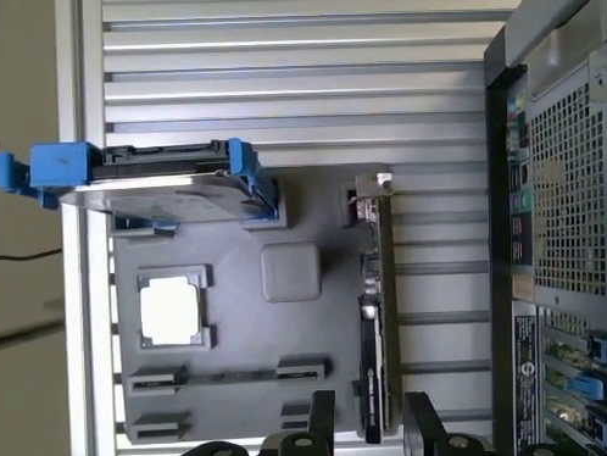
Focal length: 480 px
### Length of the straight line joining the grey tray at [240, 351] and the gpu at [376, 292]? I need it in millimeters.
around 132 mm

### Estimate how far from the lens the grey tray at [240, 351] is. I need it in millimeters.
around 372 mm

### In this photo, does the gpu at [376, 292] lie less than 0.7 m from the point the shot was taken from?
yes

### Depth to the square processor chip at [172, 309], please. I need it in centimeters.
around 36.2 cm

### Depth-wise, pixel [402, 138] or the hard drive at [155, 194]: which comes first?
the hard drive at [155, 194]

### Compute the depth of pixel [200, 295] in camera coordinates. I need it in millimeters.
around 365 mm

